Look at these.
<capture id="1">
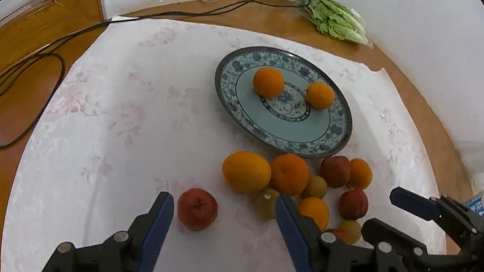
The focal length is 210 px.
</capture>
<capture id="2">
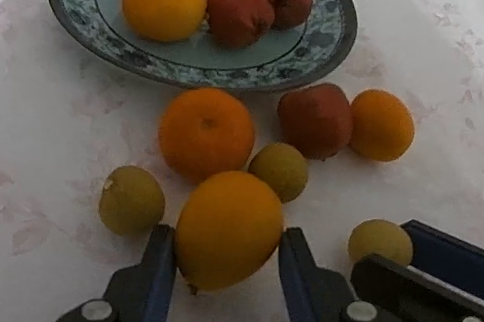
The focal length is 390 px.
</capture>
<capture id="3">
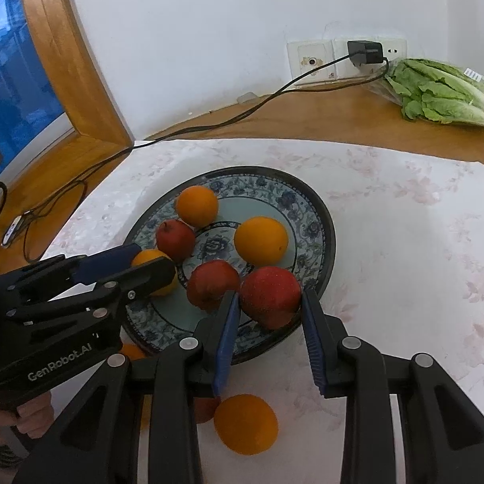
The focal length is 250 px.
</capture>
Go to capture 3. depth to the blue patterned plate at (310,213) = 179 millimetres.
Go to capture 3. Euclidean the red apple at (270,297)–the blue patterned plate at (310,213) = 89 millimetres.
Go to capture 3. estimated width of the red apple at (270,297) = 30 millimetres.
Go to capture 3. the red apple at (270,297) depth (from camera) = 107 millimetres.
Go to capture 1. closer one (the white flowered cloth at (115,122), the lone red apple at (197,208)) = The lone red apple.
